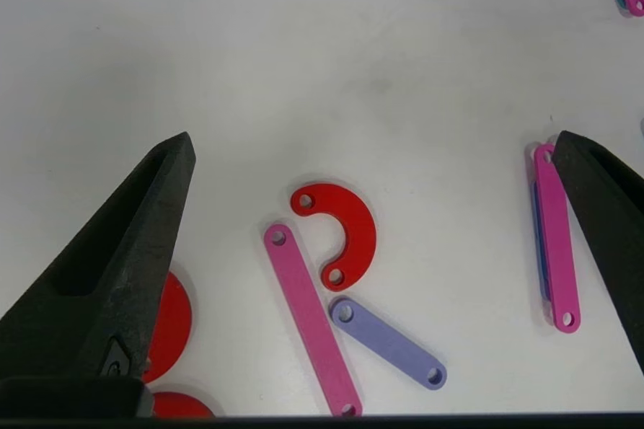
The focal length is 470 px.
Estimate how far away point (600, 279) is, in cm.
33.8
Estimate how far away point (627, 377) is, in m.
0.331
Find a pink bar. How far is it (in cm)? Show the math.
Position in the image: (552, 195)
Opposite edges: (545, 144), (567, 332)
Apparent size = √((567 − 545)² + (332 − 144)²) = 189 px
Real size ≈ 13.1 cm
Depth = focal length × real size / apparent size = 470 × 13.1 / 189 = 32.6 cm
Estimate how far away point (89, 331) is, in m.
0.068
